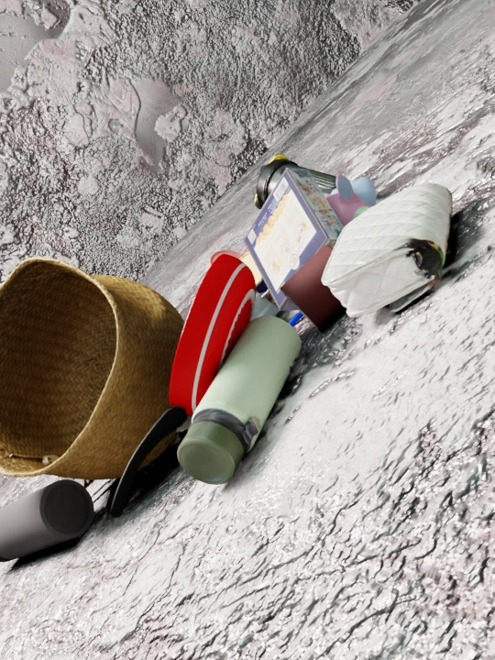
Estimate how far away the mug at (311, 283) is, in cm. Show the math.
Edges: (284, 294), (332, 248)
True size across the view ≈ 8.6 cm
Size in the image = √((332 − 284)² + (294 − 248)²) = 66 px
Focal length ≈ 840 px
Depth = focal length × true size ÷ size in the image = 840 × 8.6 ÷ 66 = 109.5 cm
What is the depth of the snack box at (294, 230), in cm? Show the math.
Edges: (289, 168), (282, 310)
True size across the view ≈ 19.9 cm
Size in the image = √((289 − 282)² + (310 − 168)²) = 142 px
Depth = focal length × true size ÷ size in the image = 840 × 19.9 ÷ 142 = 117.7 cm
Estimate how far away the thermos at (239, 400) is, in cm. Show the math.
Edges: (286, 323), (193, 478)
True size across the view ≈ 20.7 cm
Size in the image = √((286 − 193)² + (478 − 323)²) = 181 px
Depth = focal length × true size ÷ size in the image = 840 × 20.7 ÷ 181 = 96.1 cm
